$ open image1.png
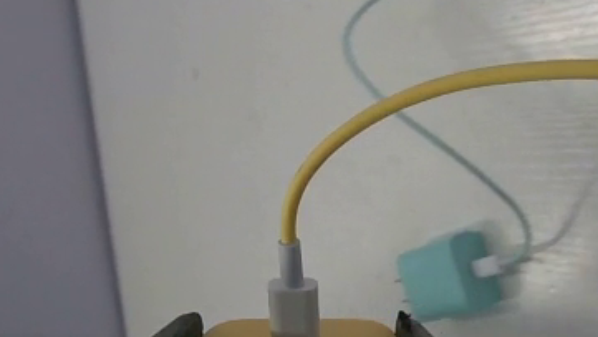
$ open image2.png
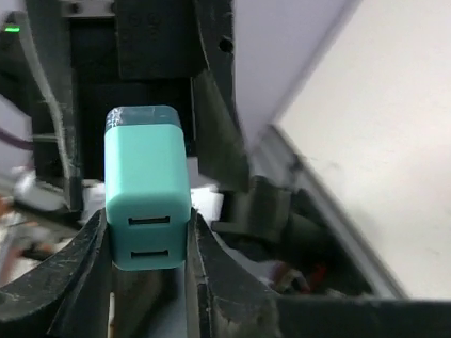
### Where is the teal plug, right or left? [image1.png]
right

